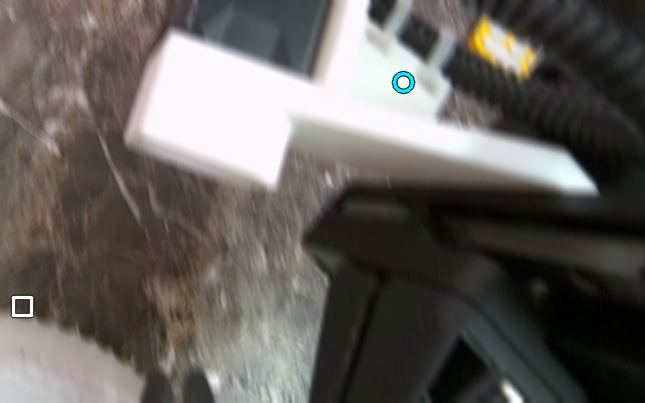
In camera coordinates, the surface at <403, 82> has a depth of 0.125 meters.
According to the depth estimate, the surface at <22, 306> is 0.167 meters from the camera.
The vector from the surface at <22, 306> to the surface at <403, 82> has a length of 0.155 meters.
